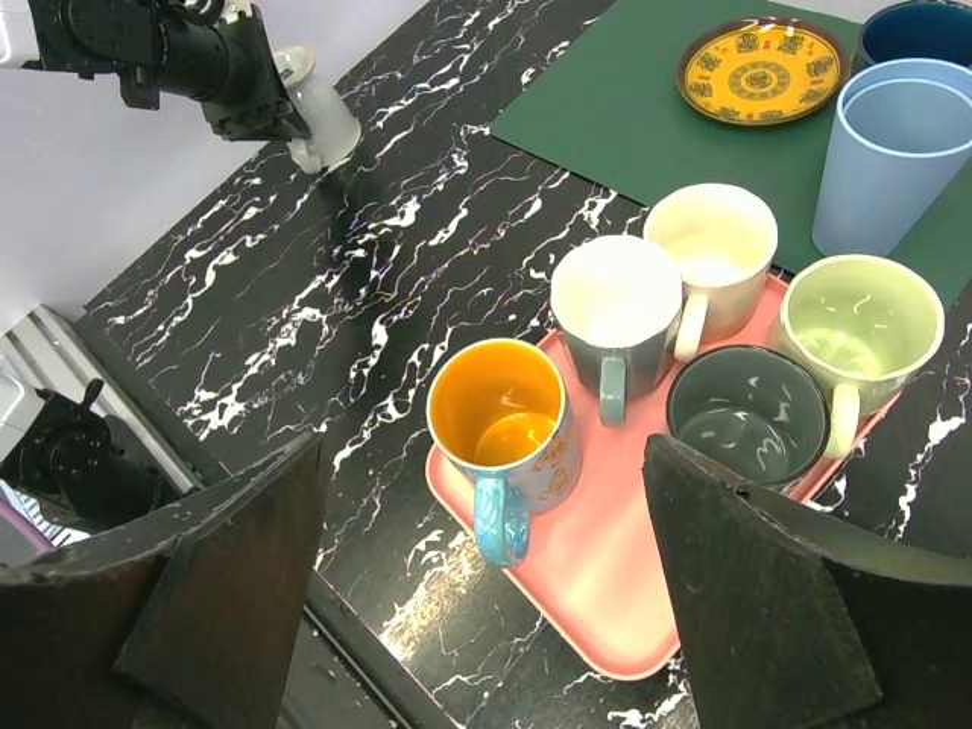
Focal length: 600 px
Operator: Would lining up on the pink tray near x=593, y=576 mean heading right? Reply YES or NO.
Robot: YES
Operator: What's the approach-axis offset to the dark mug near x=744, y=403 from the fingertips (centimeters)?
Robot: 16.1 cm
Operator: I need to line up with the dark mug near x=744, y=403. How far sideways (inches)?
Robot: Right by 6.8 in
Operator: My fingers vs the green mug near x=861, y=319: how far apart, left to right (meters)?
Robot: Right by 0.252 m
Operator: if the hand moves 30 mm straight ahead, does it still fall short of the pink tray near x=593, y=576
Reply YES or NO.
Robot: YES
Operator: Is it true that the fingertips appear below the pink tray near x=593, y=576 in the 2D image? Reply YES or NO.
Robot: NO
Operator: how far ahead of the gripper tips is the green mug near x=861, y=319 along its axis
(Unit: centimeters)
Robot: 20.0 cm
